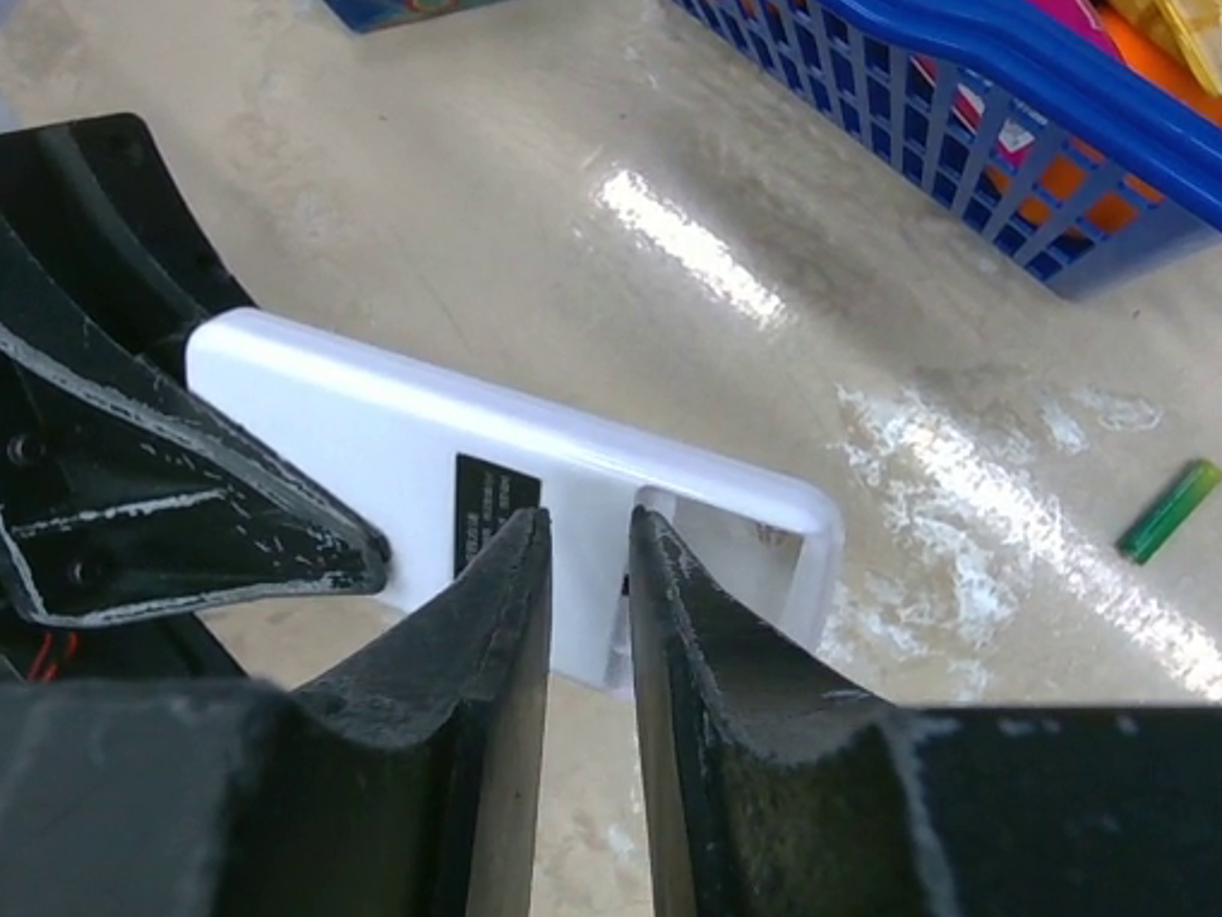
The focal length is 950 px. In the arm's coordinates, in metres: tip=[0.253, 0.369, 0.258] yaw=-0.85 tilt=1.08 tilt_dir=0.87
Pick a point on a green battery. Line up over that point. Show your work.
Green battery: pixel (1191, 486)
Where the gripper would land: (608, 534)
Offset right in the picture ≈ 0.159 m
Offset up in the picture ≈ 0.028 m
Picture right, in the arm's axes = (cos(yaw), sin(yaw)) = (cos(-0.85), sin(-0.85)) = (0.660, -0.751)
Picture up, in the arm's axes = (-sin(yaw), cos(yaw)) = (0.751, 0.660)
Move = offset right × picture right + offset up × picture up = 0.159 × (0.660, -0.751) + 0.028 × (0.751, 0.660) = (0.126, -0.101) m
Target = tip + move = (0.253, 0.369) + (0.126, -0.101) = (0.379, 0.268) m
Length of the move = √(0.126² + (-0.101)²) = 0.161 m
Lined up before the move (within 0.02 m)? 0.161 ≥ 0.02, so no
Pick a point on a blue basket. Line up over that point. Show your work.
Blue basket: pixel (867, 18)
Where the gripper would land: (608, 534)
Offset right in the picture ≈ 0.048 m
Offset up in the picture ≈ 0.100 m
Picture right, in the arm's axes = (cos(yaw), sin(yaw)) = (cos(-0.85), sin(-0.85)) = (0.660, -0.751)
Picture up, in the arm's axes = (-sin(yaw), cos(yaw)) = (0.751, 0.660)
Move = offset right × picture right + offset up × picture up = 0.048 × (0.660, -0.751) + 0.100 × (0.751, 0.660) = (0.107, 0.030) m
Target = tip + move = (0.253, 0.369) + (0.107, 0.030) = (0.360, 0.399) m
Length of the move = √(0.107² + 0.030²) = 0.111 m
Lined up before the move (within 0.02 m)? 0.111 ≥ 0.02, so no
